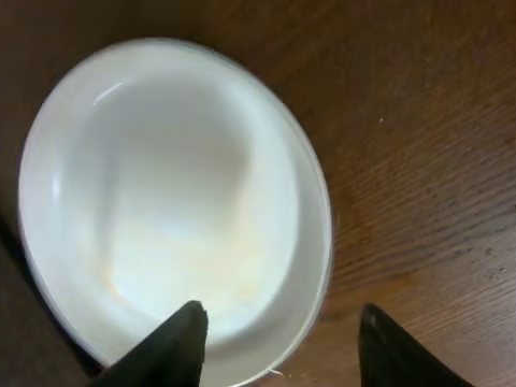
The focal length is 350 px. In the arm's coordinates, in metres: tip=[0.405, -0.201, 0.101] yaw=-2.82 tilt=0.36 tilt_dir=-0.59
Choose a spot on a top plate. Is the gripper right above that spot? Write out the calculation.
Top plate: at (163, 204)
Spot straight below the gripper: (318, 236)
Gap right in the picture ≈ -0.096 m
Gap up in the picture ≈ 0.010 m
Picture right, in the arm's axes = (cos(yaw), sin(yaw)) = (cos(-2.82), sin(-2.82)) = (-0.949, -0.316)
Picture up, in the arm's axes = (-sin(yaw), cos(yaw)) = (0.316, -0.949)
Move = gap right * picture right + gap up * picture up = -0.096 * (-0.949, -0.316) + 0.010 * (0.316, -0.949) = (0.094, 0.021) m
New position = tip + move = (0.405, -0.201) + (0.094, 0.021) = (0.499, -0.180) m
Distance to move = sqrt(0.094^2 + 0.021^2) = 0.096 m
Lined up (within 0.02 m)? 0.096 >= 0.02, so no
